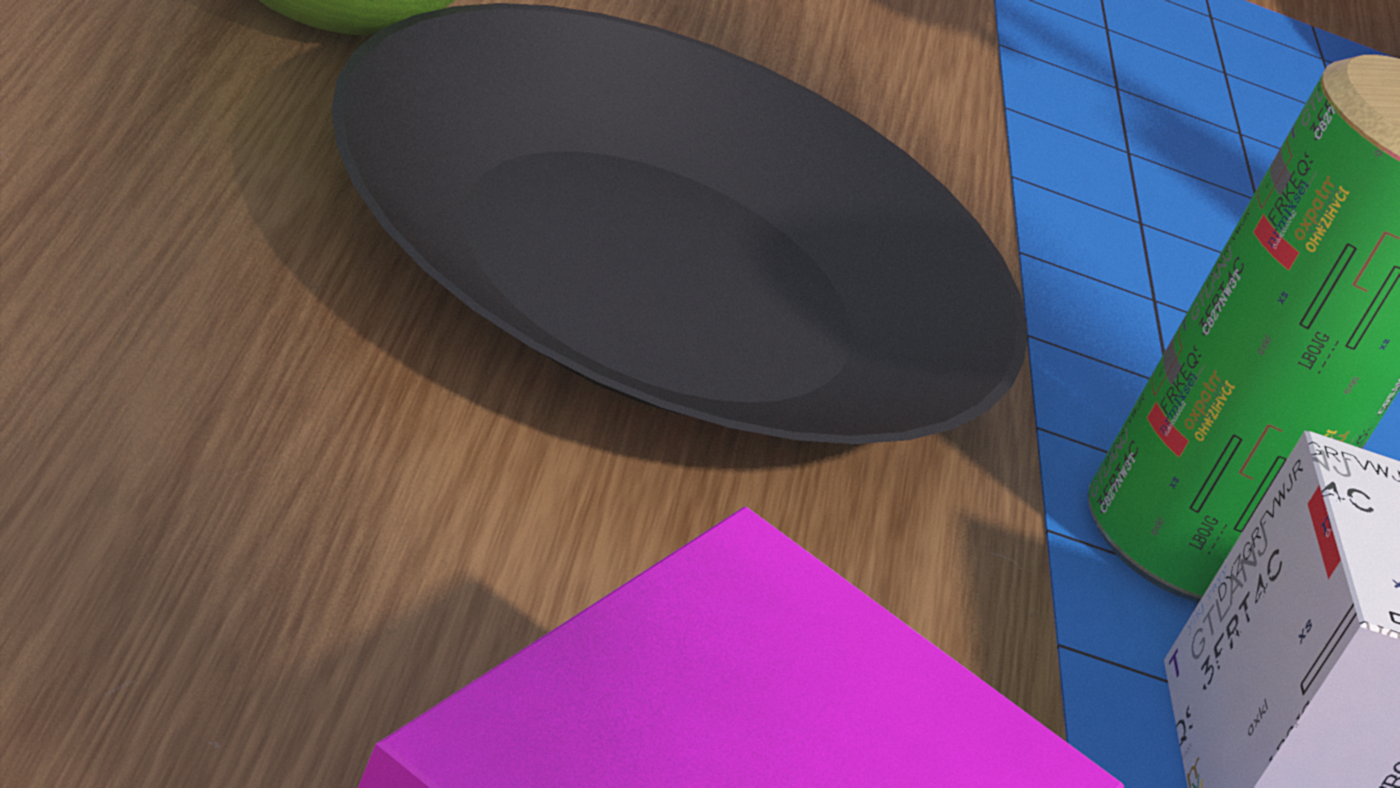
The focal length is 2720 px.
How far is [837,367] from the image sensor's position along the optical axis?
27.43 inches

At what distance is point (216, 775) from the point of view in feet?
1.663

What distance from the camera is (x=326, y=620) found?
0.553m

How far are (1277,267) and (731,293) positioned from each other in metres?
0.148

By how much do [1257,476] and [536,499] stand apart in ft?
0.570

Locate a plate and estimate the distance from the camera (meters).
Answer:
[679,223], 0.726 meters

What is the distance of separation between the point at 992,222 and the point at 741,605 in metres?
0.315

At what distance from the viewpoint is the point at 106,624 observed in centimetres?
52.8

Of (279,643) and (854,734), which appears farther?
(279,643)

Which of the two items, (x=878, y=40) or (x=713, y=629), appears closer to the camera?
(x=713, y=629)

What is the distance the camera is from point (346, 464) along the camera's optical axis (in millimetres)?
597

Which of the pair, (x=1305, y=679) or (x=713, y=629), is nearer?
(x=713, y=629)

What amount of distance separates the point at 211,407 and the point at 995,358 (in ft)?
0.677

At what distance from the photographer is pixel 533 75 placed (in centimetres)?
74.0

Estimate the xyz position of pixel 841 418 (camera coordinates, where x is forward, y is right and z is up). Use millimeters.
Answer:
(661, 34, -6)

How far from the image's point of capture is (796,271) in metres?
0.729

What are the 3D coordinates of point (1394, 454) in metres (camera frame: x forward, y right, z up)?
(0.776, 0.198, -0.017)

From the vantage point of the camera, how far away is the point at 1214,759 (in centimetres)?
60.2
